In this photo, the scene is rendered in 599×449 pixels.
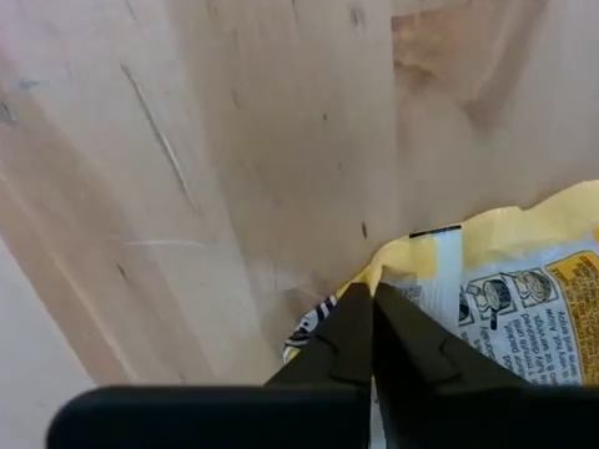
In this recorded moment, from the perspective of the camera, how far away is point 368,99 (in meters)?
0.09

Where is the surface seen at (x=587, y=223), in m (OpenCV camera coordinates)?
(0.084, 0.000, 0.110)

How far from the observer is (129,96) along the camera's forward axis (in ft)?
0.27

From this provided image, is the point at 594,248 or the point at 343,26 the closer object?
the point at 343,26

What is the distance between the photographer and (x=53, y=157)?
8.4 centimetres

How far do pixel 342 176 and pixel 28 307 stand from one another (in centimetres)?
7.9

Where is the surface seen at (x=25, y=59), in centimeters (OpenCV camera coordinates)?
(-4.8, -2.9, 7.6)

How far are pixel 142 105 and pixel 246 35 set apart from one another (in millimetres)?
25

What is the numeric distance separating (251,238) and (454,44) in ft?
0.21

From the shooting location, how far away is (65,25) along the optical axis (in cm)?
7.4

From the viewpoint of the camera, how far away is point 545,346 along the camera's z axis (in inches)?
4.30

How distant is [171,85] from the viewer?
0.268ft

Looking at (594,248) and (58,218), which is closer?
(58,218)

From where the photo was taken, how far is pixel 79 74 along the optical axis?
7.8 cm

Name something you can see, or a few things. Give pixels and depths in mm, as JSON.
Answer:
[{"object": "yellow snack packet", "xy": [529, 312], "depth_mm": 108}]

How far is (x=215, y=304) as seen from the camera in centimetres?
10.6

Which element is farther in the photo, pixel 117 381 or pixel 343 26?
pixel 117 381
